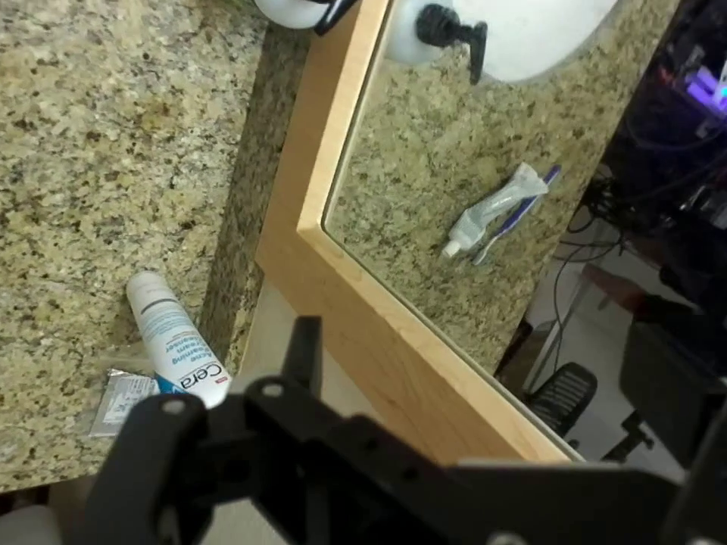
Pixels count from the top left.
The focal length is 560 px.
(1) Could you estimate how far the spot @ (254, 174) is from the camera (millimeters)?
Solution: 492
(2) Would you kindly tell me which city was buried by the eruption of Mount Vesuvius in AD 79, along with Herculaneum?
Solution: Pompeii
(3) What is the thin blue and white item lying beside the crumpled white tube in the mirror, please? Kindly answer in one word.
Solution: Toothbrush
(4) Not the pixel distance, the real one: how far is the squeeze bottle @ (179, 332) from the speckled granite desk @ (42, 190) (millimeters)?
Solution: 158
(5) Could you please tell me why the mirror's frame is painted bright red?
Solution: The mirror's frame isn't red; it is a light wood colour.
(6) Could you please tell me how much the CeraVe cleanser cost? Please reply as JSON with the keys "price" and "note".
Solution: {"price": null, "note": "The photo doesn't show what the cleanser cost, so I can't tell."}
